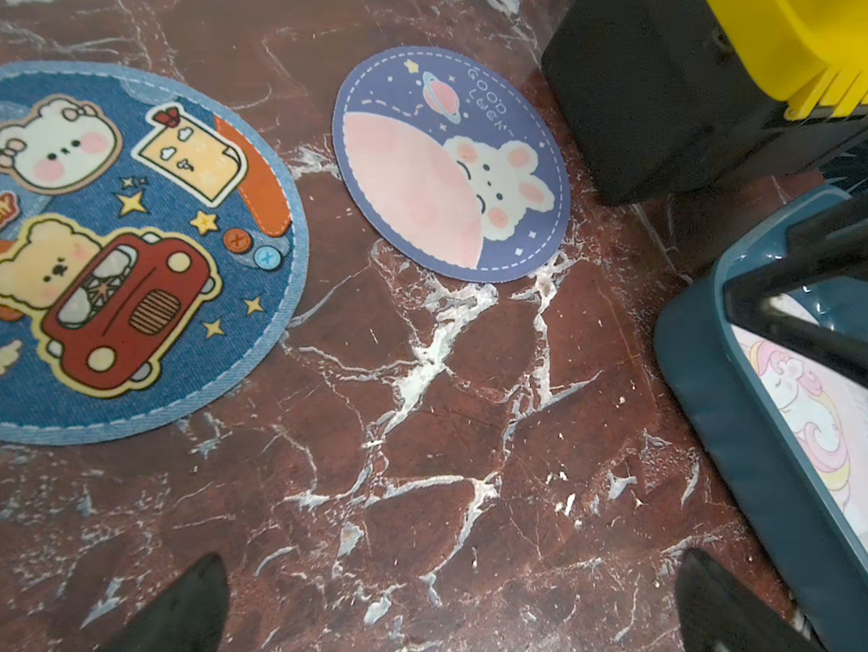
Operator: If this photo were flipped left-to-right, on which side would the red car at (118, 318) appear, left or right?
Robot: right
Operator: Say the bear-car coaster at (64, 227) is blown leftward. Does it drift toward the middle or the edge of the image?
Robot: the edge
